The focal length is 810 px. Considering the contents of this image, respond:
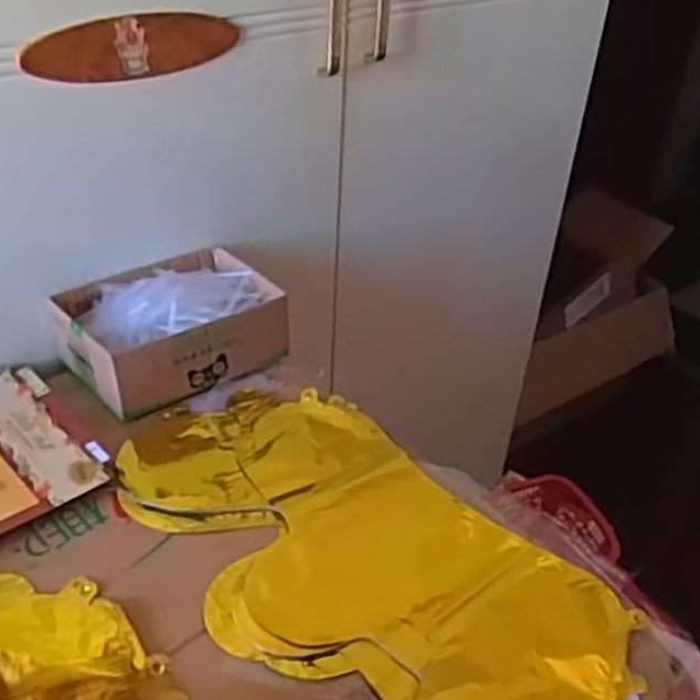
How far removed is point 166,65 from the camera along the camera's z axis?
28.85 inches

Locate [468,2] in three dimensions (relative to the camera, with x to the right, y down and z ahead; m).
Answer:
(0.193, -0.555, 1.334)

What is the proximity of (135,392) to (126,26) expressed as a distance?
30.3 cm

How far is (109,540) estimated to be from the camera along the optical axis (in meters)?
0.610

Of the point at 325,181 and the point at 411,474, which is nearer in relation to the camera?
the point at 411,474

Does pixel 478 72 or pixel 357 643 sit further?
pixel 478 72

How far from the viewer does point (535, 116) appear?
4.358 feet

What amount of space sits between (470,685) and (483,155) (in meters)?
1.078

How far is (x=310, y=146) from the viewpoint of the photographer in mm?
913

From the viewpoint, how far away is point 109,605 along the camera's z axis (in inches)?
21.43

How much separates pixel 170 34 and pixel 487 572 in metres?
0.524

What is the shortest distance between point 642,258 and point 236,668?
159.5 cm

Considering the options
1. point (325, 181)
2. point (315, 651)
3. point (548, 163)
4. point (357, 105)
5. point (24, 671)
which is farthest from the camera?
point (357, 105)

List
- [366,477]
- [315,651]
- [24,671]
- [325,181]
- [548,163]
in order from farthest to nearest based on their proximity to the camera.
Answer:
[548,163], [325,181], [366,477], [315,651], [24,671]

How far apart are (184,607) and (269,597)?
59 millimetres

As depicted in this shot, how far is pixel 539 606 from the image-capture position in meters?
0.562

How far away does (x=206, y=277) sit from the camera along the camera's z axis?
2.592ft

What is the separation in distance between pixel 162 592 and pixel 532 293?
102.6cm

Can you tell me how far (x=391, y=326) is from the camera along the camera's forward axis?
65.06 inches

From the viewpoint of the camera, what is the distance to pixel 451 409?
1646mm

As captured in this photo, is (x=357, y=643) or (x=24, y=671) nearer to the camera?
(x=24, y=671)

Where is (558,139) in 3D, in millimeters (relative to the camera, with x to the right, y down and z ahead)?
(335, -335, 1305)

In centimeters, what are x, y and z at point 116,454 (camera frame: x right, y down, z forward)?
(-19.6, 8.9, 68.6)
